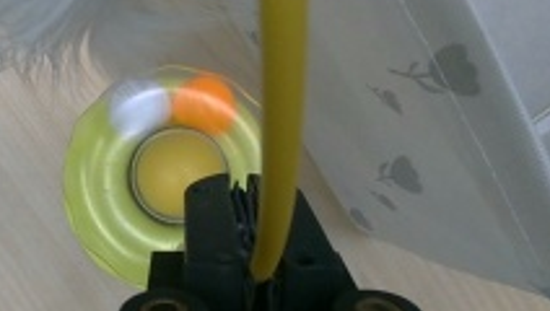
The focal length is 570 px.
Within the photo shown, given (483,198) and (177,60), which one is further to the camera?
(177,60)

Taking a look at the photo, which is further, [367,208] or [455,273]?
[455,273]

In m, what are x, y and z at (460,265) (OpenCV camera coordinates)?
(0.085, 0.052, 0.275)

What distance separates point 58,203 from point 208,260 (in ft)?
0.903

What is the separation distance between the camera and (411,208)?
0.283m

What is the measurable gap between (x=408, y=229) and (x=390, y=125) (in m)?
0.080

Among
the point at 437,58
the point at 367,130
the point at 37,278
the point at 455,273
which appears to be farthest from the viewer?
the point at 455,273

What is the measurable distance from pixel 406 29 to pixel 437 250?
13.0cm

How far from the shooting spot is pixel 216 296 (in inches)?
3.20

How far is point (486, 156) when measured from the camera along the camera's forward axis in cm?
20.2

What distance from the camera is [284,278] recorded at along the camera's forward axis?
8.2 centimetres

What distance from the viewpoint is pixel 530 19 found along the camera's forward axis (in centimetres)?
40.8

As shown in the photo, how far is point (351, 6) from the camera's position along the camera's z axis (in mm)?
220

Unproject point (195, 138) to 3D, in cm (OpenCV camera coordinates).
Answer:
(-2.8, -0.6, 19.4)

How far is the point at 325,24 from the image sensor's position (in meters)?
0.247

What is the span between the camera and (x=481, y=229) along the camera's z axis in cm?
23.5

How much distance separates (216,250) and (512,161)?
0.451ft
